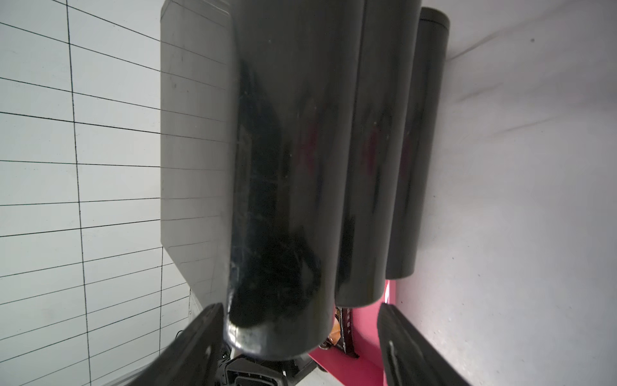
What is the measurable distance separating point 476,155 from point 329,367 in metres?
0.25

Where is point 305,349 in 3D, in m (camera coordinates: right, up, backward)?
(0.001, -0.062, -0.093)

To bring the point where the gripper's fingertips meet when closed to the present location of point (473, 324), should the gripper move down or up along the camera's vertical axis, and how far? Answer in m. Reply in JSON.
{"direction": "down", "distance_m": 0.050}

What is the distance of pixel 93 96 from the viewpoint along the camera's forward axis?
0.45 meters

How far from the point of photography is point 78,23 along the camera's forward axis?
1.346 feet

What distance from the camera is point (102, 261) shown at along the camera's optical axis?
1.758ft

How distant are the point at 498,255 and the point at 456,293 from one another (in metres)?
0.04

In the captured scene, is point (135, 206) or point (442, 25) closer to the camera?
point (442, 25)

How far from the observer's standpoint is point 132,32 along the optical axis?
464 millimetres

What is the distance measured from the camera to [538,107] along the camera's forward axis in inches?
5.90

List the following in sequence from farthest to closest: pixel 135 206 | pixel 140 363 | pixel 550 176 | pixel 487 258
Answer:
pixel 140 363
pixel 135 206
pixel 487 258
pixel 550 176

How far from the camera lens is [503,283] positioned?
16.4cm

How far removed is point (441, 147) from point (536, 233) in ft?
0.28

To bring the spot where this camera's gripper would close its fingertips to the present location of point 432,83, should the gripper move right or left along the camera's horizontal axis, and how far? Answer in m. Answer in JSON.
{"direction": "right", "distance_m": 0.092}

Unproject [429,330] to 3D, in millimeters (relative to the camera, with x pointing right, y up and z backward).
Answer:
(119, -119, -202)

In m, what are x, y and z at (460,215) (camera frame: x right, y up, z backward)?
(0.135, -0.017, -0.183)

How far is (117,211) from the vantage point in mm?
529

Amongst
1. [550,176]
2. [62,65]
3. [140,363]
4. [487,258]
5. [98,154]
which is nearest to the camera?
[550,176]

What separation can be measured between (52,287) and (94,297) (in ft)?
0.28

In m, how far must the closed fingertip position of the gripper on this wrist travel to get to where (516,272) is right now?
0.17

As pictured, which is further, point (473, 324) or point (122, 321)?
point (122, 321)

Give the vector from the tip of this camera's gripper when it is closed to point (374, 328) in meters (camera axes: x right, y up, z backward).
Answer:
(0.080, -0.091, -0.149)

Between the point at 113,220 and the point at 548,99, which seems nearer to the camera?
the point at 548,99

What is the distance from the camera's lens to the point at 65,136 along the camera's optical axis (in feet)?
1.43

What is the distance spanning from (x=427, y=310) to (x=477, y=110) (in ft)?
0.56

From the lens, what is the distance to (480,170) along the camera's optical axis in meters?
0.17

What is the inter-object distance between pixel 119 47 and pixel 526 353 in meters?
0.74
